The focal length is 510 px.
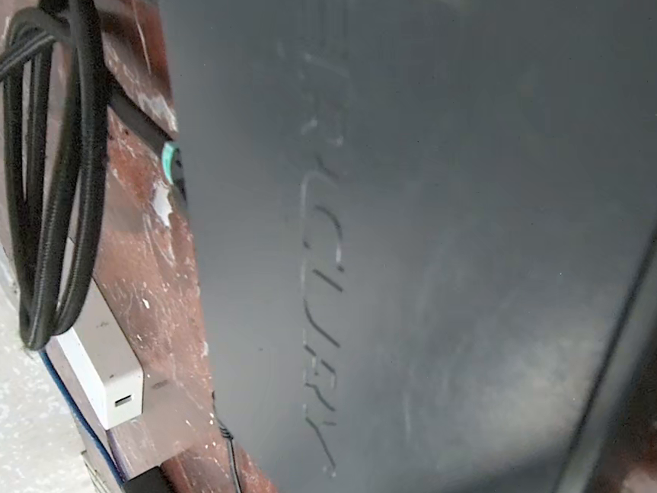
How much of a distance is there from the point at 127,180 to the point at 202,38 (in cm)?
15.2

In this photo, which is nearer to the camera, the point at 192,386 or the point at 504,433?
the point at 504,433

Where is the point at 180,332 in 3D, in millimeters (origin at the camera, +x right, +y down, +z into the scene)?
(-64, 38, 248)

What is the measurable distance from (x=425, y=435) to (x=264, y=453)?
67mm

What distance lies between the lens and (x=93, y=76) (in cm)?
19.2

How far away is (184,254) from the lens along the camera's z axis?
214 millimetres

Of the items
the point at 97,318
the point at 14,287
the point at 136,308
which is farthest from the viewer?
the point at 14,287

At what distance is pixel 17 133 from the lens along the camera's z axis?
0.25m

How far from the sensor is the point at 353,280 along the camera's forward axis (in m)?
0.08

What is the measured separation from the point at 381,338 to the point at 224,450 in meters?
0.20

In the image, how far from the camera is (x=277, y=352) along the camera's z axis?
0.363 feet

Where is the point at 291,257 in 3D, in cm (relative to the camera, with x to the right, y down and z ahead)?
(-0.6, 0.2, 9.6)

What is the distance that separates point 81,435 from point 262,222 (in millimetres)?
724

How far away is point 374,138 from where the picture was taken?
72mm

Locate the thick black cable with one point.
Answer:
[37,332]

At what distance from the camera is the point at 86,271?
21.3 cm

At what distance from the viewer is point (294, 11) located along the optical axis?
0.262ft

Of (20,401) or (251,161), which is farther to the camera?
(20,401)
